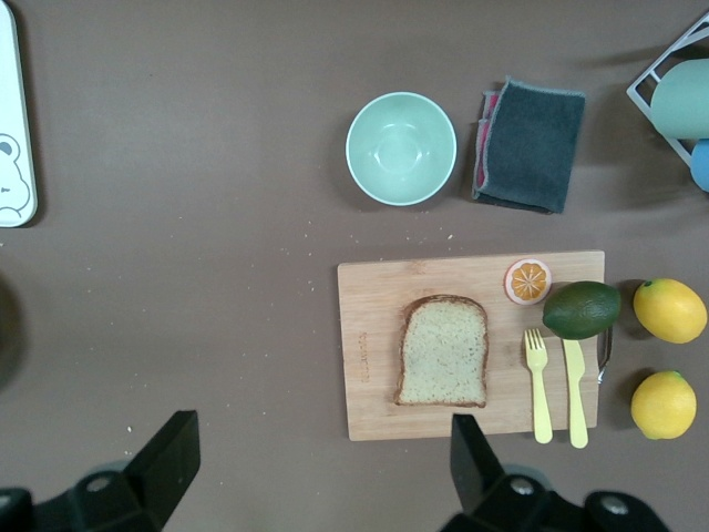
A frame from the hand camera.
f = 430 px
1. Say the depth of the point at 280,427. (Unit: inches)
~22.9 in
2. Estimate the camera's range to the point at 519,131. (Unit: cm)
~49.0 cm
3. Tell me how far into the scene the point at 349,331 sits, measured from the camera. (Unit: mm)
~541 mm
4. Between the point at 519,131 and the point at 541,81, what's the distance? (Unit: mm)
~70 mm
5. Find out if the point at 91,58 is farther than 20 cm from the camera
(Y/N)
Y
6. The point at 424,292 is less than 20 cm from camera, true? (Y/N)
N
